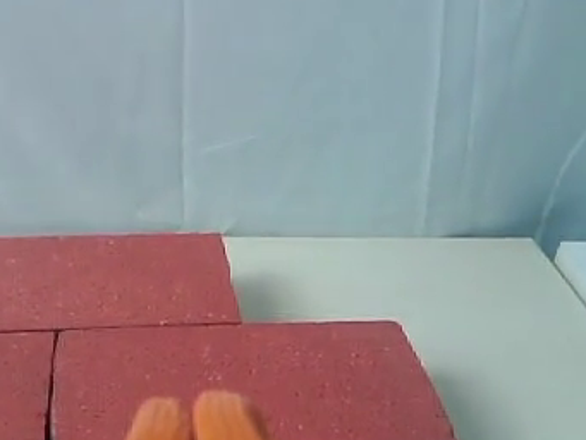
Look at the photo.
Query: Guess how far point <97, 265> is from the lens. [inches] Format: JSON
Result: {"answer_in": 24.1}
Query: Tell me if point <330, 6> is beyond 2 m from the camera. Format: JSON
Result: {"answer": false}
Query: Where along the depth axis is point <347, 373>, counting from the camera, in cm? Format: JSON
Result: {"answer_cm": 53.6}
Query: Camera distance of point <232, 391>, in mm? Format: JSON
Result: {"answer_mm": 512}
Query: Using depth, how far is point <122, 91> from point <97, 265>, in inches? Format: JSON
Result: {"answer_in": 6.3}
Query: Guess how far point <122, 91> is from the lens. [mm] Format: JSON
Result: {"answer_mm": 690}
